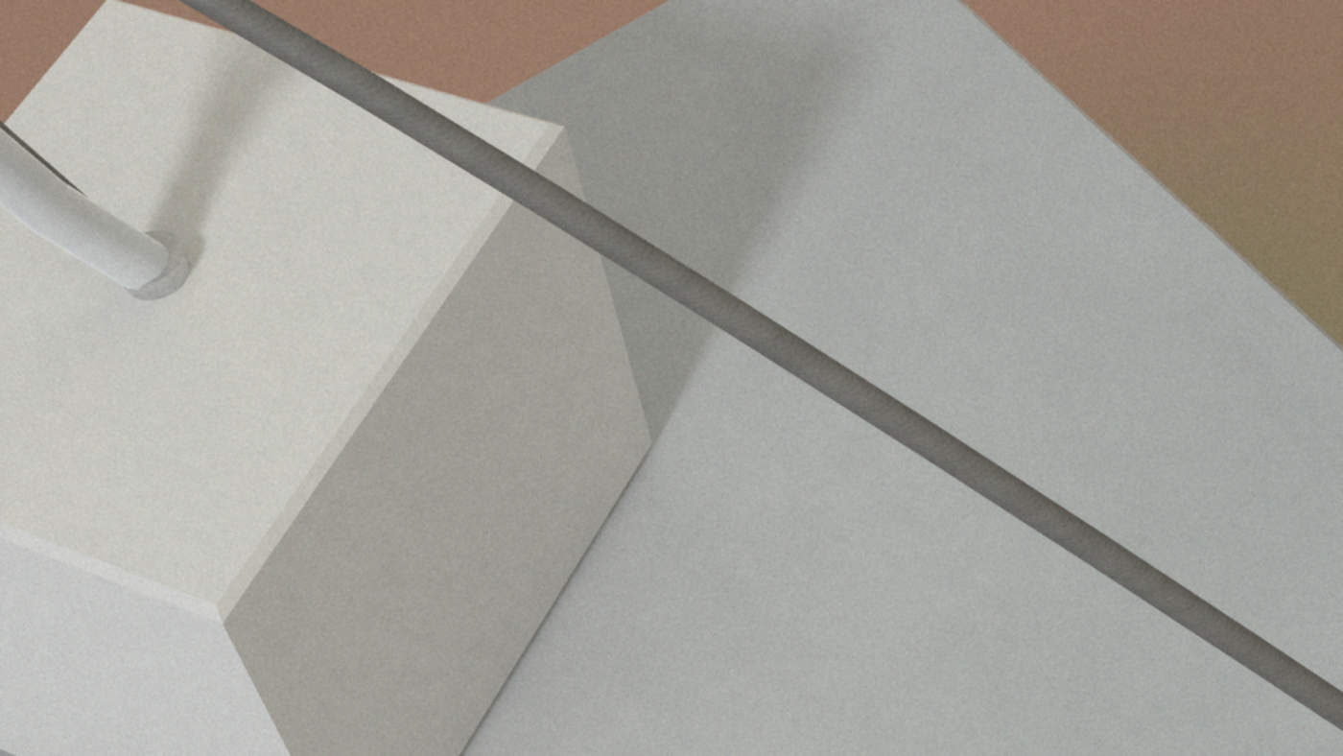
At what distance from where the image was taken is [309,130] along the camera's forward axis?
56.7 centimetres

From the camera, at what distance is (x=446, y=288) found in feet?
1.761

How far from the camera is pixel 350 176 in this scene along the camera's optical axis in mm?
558

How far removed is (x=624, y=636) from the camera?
24.09 inches

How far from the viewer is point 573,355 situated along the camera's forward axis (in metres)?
0.592

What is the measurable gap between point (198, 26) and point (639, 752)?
178 mm

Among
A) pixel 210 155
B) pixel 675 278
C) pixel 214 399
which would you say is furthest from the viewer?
pixel 210 155

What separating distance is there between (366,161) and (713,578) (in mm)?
125

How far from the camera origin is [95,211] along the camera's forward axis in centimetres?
52.4

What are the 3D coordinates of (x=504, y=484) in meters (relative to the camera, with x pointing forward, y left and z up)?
(0.580, 0.034, -0.022)

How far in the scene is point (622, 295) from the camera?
67.2 centimetres

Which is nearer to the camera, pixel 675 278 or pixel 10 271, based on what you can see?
pixel 675 278

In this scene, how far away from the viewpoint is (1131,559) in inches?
15.58

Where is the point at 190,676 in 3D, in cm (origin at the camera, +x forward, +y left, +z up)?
(52.6, 8.9, -5.6)

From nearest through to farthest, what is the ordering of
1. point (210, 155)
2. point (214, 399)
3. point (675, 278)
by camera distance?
1. point (675, 278)
2. point (214, 399)
3. point (210, 155)

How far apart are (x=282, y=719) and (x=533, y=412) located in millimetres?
91

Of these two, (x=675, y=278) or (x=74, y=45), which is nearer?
(x=675, y=278)

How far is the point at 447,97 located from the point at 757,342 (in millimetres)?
202

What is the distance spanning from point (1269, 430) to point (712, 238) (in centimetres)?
14.2

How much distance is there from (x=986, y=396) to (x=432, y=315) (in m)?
0.155

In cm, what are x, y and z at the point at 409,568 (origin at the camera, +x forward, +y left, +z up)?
(55.4, 5.1, -3.7)

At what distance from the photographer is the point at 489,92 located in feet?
5.798
